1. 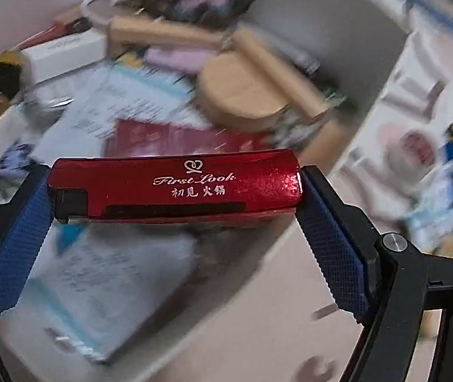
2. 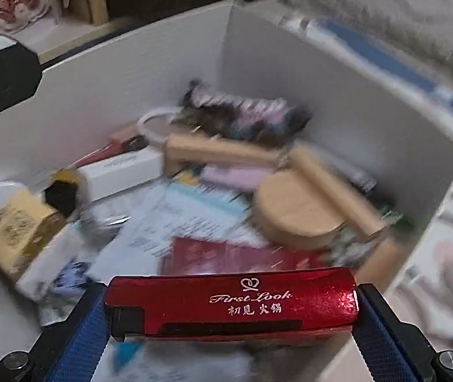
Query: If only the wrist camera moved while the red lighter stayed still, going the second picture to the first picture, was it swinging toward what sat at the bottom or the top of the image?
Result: The bottom
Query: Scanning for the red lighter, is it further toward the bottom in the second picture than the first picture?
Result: Yes
